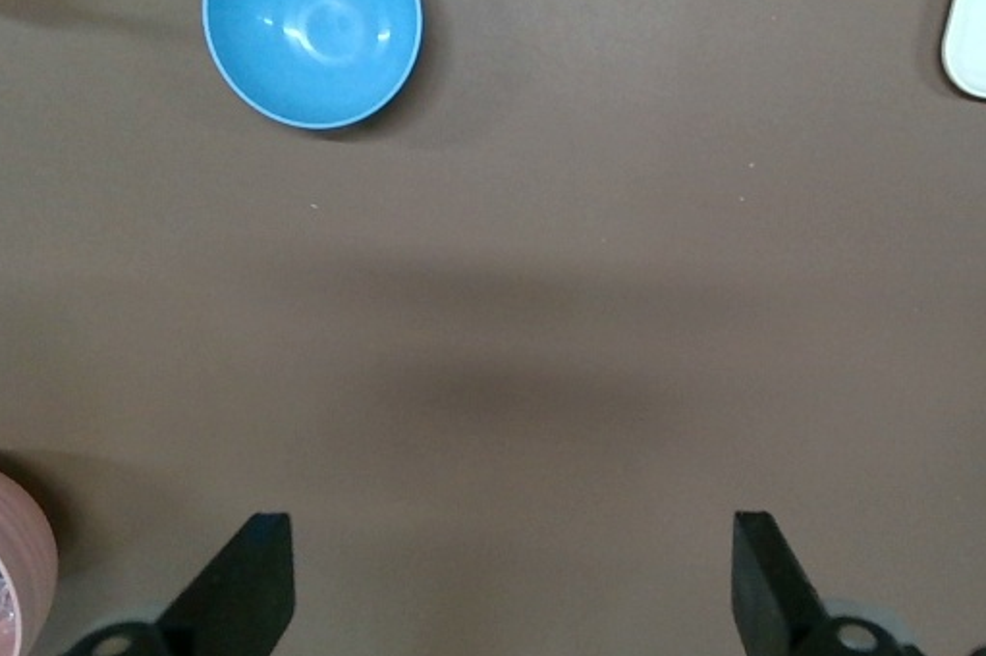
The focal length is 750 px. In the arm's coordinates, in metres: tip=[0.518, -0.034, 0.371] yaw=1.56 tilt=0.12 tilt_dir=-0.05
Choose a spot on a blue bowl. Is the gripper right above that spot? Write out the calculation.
Blue bowl: at (313, 10)
Going straight down, the gripper lands at: (549, 223)
Offset right in the picture ≈ -0.154 m
Offset up in the picture ≈ 0.147 m
Picture right, in the arm's axes = (cos(yaw), sin(yaw)) = (cos(1.56), sin(1.56)) = (0.011, 1.000)
Picture up, in the arm's axes = (-sin(yaw), cos(yaw)) = (-1.000, 0.011)
Move = offset right · picture right + offset up · picture up = -0.154 · (0.011, 1.000) + 0.147 · (-1.000, 0.011) = (-0.149, -0.152) m
New position = tip + move = (0.518, -0.034) + (-0.149, -0.152) = (0.369, -0.186) m
Distance to move = √((-0.149)² + (-0.152)²) = 0.213 m
Lined up (within 0.02 m)? 0.213 ≥ 0.02, so no
